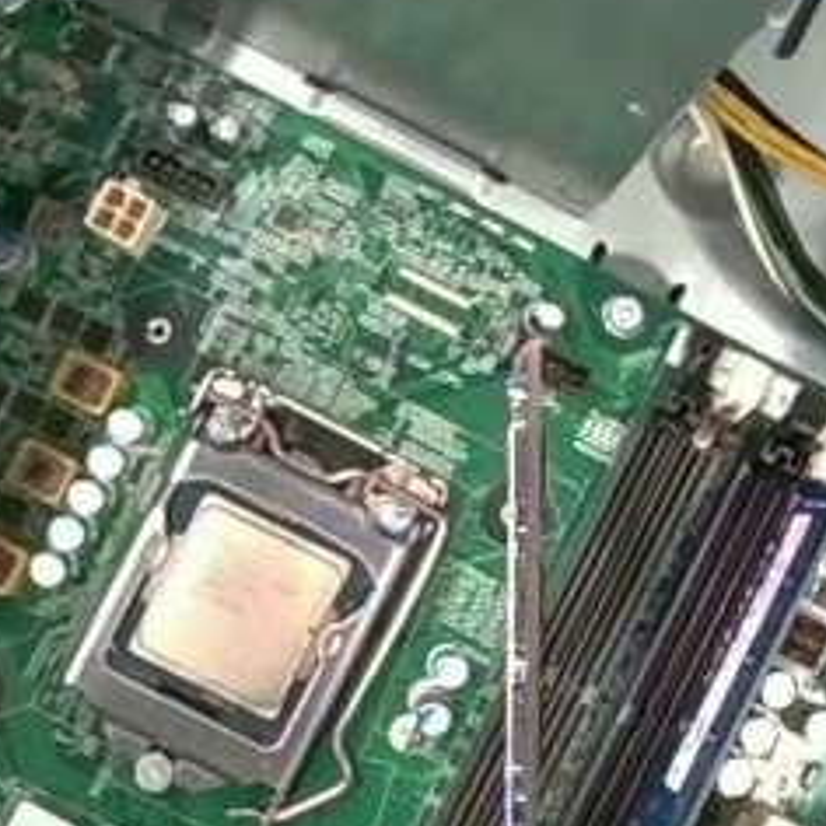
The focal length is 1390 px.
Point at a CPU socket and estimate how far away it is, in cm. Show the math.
Position in the image: (257, 603)
Endpoints: (174, 761), (339, 432)
Size in pixels = √((339 − 174)² + (761 − 432)²) = 368 px
Real size ≈ 6.8 cm
Depth = focal length × real size ÷ size in pixels = 1390 × 6.8 ÷ 368 = 25.7 cm
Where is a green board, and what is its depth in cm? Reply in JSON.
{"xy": [302, 264], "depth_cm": 26.5}
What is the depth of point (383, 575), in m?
0.258
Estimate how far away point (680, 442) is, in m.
0.261
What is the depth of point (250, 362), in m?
0.263
